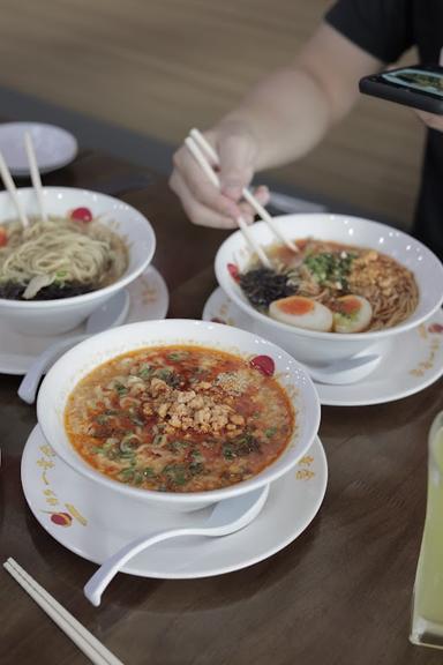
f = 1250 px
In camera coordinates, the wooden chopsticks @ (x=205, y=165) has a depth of 48.2 in.
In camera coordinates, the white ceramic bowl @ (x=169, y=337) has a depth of 38.6 in.
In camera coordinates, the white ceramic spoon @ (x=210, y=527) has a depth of 33.7 in.
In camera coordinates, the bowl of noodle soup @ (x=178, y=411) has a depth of 35.5 in.
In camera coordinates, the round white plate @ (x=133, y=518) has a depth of 34.8 in.
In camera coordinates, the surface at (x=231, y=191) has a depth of 47.5 in.
